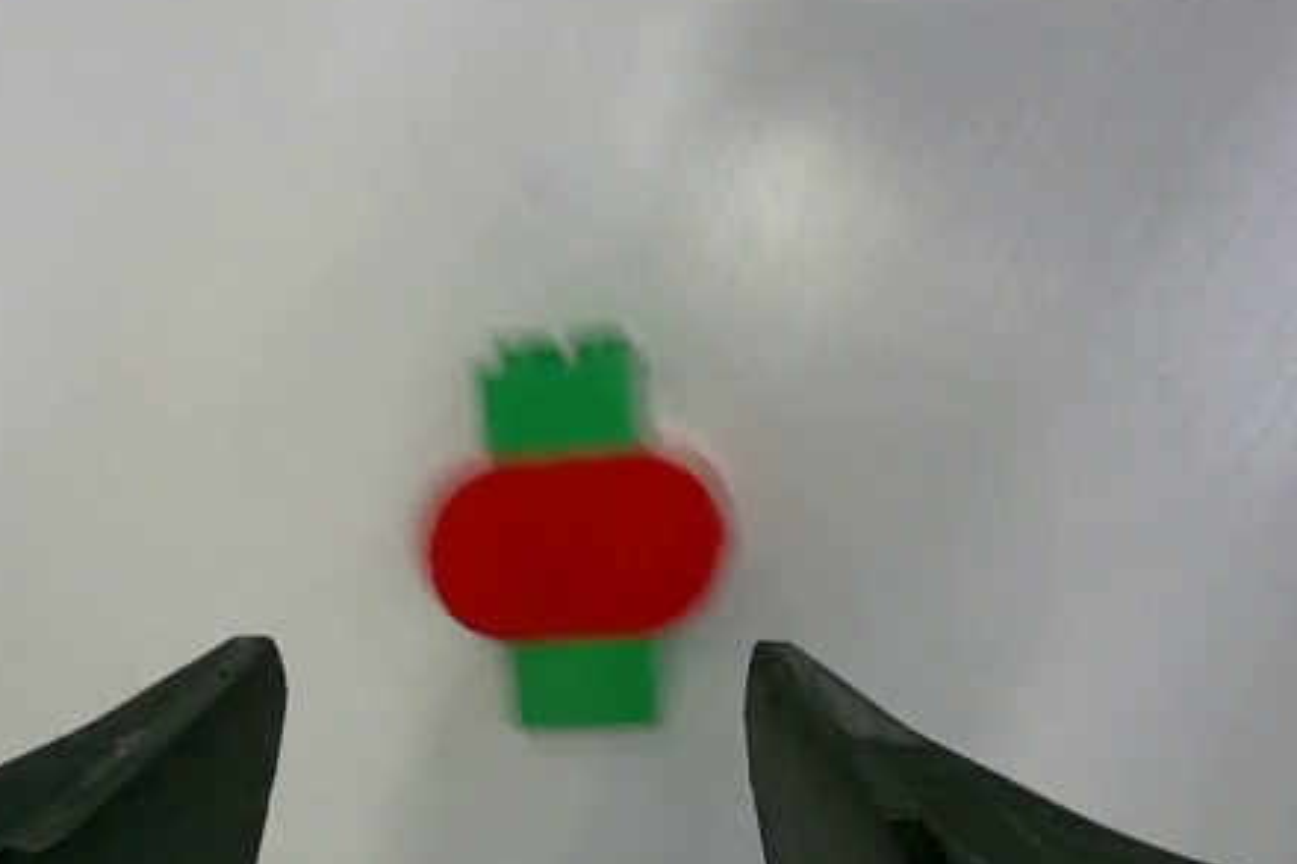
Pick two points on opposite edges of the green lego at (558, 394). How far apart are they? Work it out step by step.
Real size: about 3.1 cm
Edge pixels: (483, 400), (638, 388)
Size in the image = sqrt((638 - 483)^2 + (400 - 388)^2) = 155 px
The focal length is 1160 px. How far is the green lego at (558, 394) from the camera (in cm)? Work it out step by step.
Depth = focal length * real size / size in the image = 1160 * 3.1 / 155 = 23.2 cm
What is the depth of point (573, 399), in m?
0.23
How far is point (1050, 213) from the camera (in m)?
0.23
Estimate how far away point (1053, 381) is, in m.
0.24
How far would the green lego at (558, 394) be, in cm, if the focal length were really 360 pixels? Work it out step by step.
Depth = focal length * real size / size in the image = 360 * 3.1 / 155 = 7.2 cm
